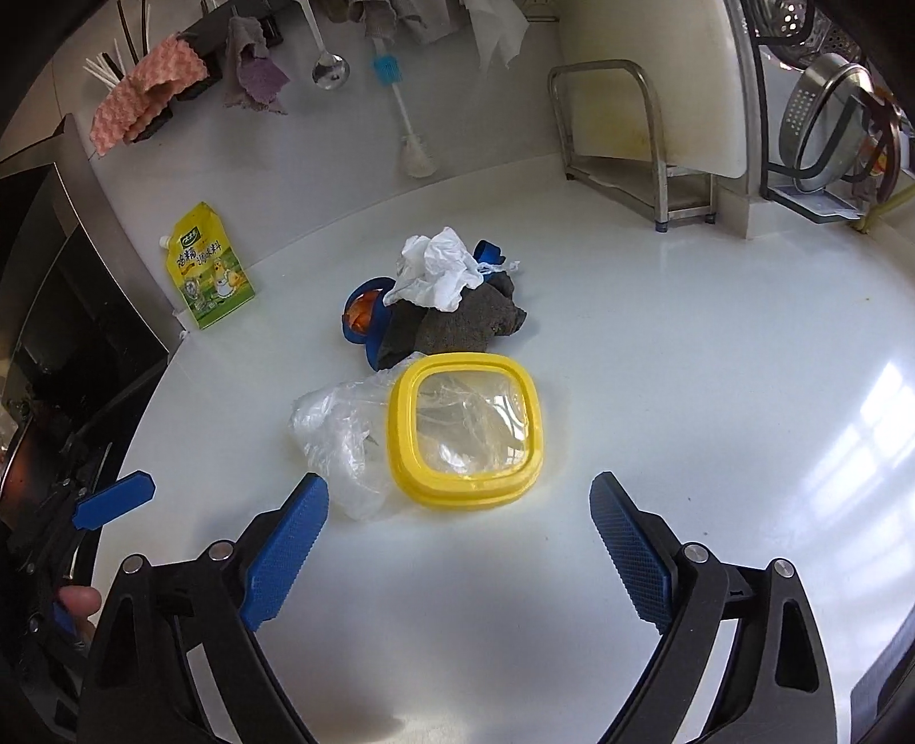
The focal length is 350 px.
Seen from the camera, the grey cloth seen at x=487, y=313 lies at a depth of 19.3 cm.
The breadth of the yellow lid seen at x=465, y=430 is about 6.5 cm.
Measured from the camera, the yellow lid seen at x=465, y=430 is 14.8 cm away.
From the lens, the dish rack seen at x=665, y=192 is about 23.8 cm away.
